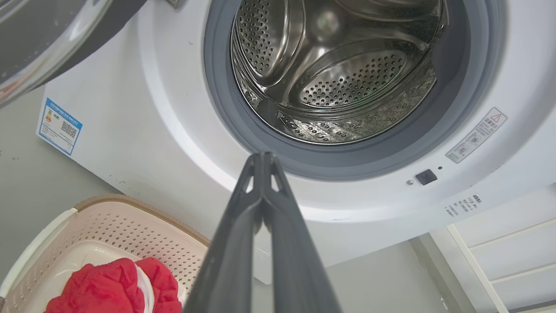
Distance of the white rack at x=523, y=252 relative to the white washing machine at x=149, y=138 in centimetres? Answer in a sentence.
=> The white washing machine at x=149, y=138 and the white rack at x=523, y=252 are 232.3 cm apart.
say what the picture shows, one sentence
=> A gripper is in front of an open front-loading washing machine, with a basket holding red fabric off to the side.
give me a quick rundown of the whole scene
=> A white front-loader has its door open and its metal drum exposed, with gripper fingers pointing up toward it from the bottom of the frame. A cream perforated basket with red cloth sits at lower left, and a white slatted structure is at lower right.
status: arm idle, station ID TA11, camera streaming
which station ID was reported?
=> The station ID is TA11.
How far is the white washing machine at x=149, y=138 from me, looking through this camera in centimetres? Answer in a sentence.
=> The estimated depth of the white washing machine at x=149, y=138 from the camera is 38.9 cm.
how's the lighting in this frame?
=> fairly even, no deep shadows
